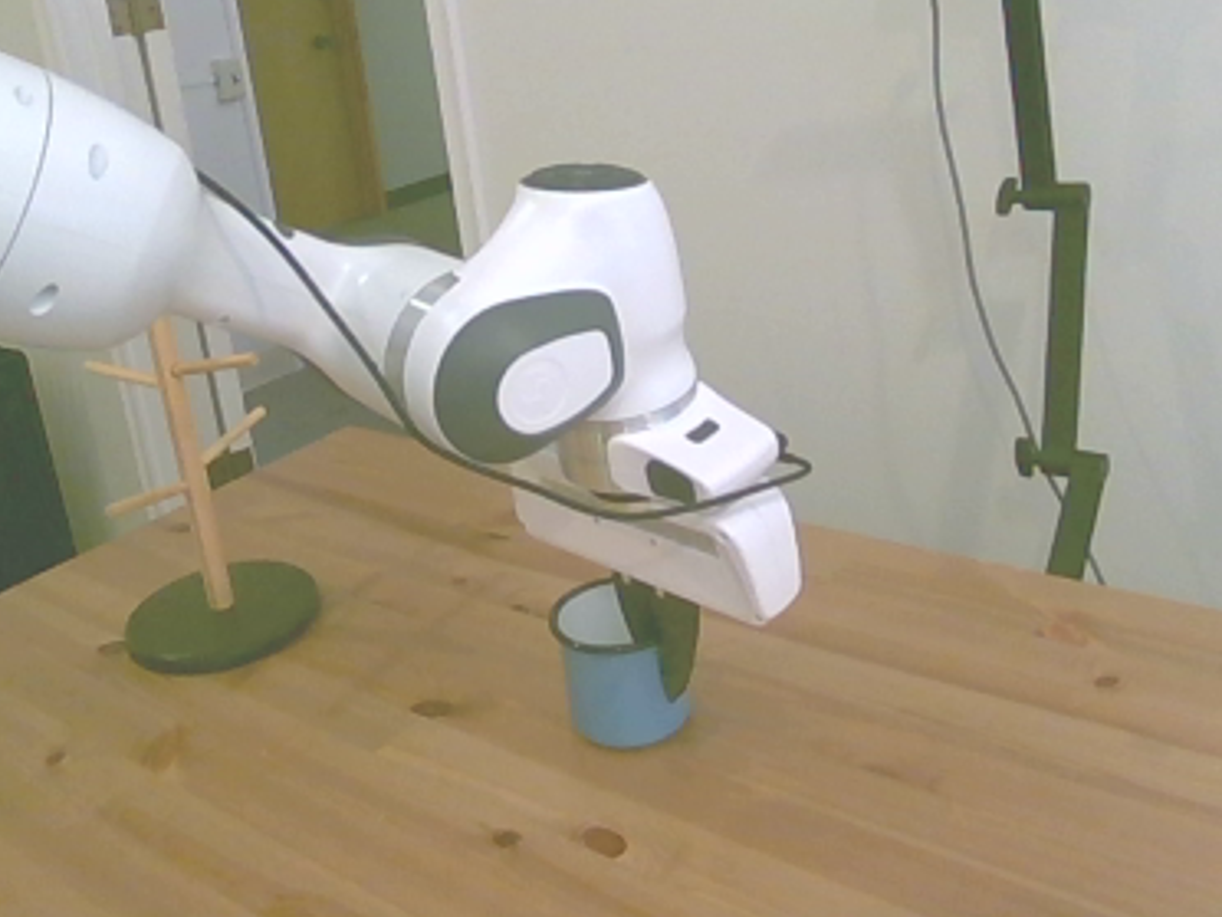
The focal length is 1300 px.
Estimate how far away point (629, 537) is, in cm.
76.0
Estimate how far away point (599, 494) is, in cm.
74.1
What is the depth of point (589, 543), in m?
0.791
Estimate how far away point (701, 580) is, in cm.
72.6
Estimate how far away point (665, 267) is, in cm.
68.4
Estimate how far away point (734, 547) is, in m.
0.685
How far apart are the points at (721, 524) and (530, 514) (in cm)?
17.5
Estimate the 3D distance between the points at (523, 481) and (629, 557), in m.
0.088
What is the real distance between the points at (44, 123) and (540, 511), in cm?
42.9
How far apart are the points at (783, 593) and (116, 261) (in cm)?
39.8
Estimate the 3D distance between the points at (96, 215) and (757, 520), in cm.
37.7
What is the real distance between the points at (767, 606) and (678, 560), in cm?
6.1
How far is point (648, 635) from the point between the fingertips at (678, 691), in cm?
5.0
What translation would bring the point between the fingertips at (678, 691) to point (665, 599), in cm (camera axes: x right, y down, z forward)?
-1.3, -6.9, -4.7
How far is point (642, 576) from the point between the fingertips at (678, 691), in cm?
9.4
